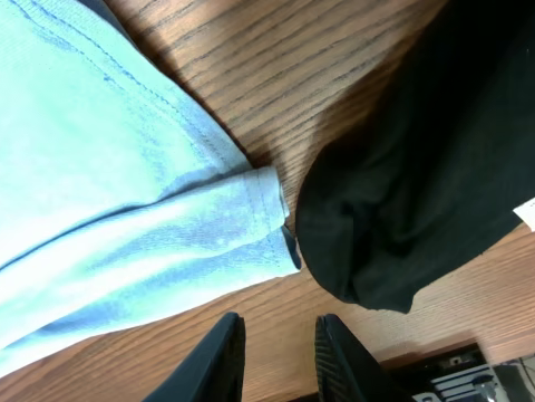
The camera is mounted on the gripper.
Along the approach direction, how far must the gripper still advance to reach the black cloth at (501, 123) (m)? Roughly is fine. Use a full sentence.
Along the gripper's pointing direction, the black cloth at (501, 123) lies ahead of the fingertips by 0.05 metres.
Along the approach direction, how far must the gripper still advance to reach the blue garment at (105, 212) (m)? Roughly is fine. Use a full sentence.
Along the gripper's pointing direction, the blue garment at (105, 212) lies ahead of the fingertips by 0.10 metres.
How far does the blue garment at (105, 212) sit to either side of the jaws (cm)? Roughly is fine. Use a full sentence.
The TCP must translate sideways to align with the blue garment at (105, 212), by 9 centimetres left.
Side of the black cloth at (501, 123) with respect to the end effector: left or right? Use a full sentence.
The lateral correction needed for the black cloth at (501, 123) is to the right.
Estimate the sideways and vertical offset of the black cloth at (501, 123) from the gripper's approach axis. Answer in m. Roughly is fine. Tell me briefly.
Move 0.08 metres right and 0.04 metres up.
